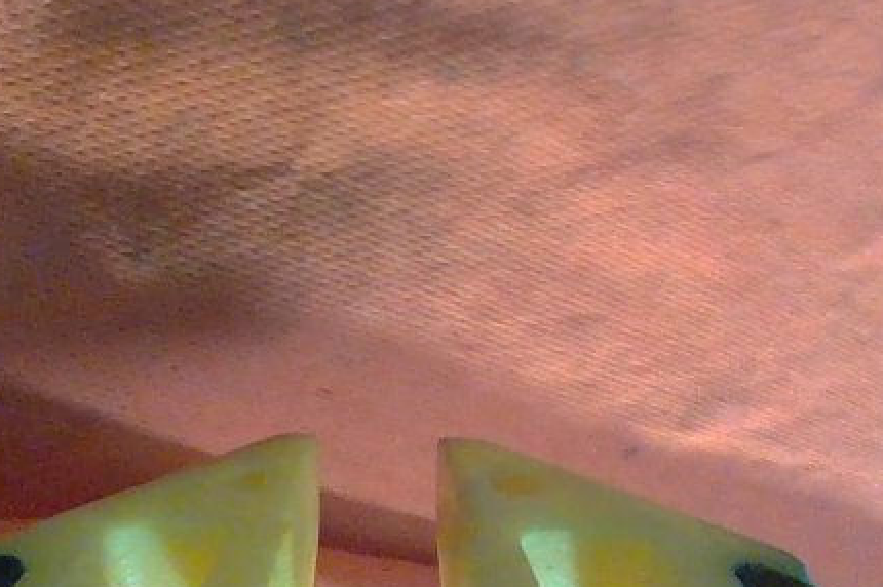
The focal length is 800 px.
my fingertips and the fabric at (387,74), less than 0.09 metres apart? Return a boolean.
true
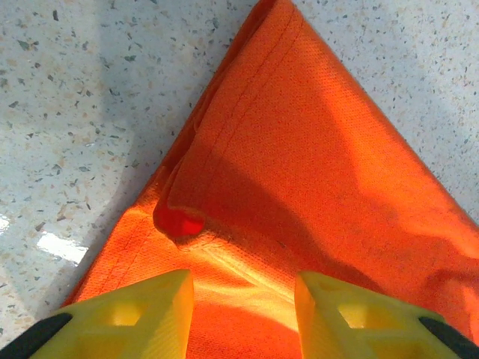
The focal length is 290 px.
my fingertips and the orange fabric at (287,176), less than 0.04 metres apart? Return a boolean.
false
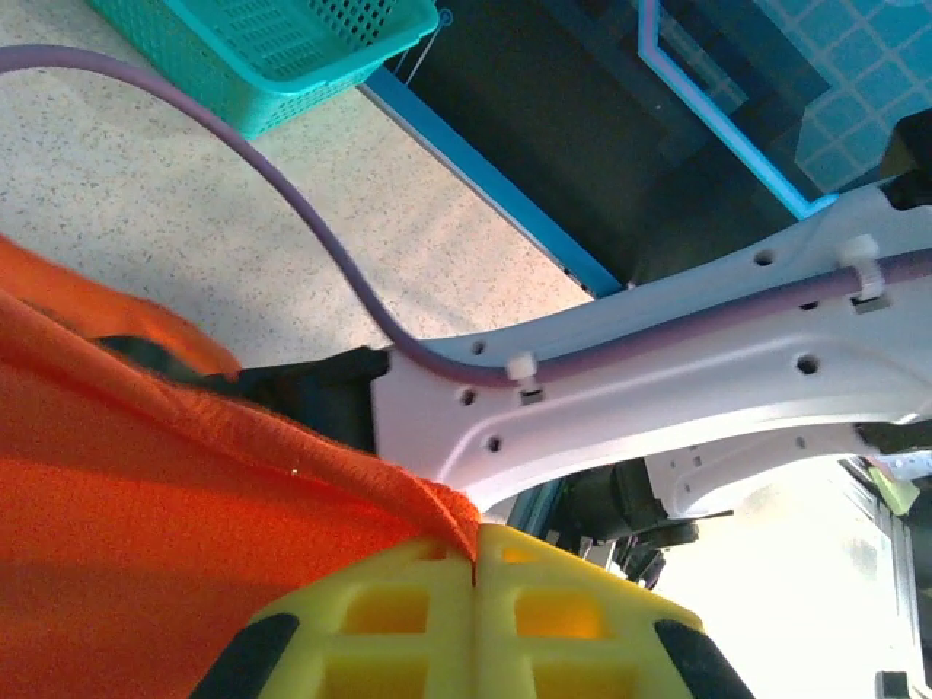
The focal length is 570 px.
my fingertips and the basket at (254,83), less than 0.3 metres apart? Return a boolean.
false
